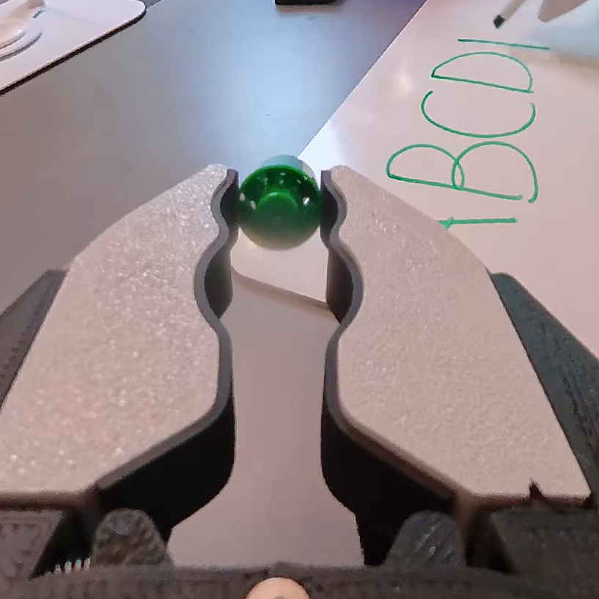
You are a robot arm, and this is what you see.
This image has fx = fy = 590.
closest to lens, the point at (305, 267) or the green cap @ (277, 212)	green cap @ (277, 212)
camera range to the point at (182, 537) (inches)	7.4
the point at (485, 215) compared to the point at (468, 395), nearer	point at (468, 395)
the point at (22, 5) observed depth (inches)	19.6
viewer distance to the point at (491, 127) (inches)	11.8
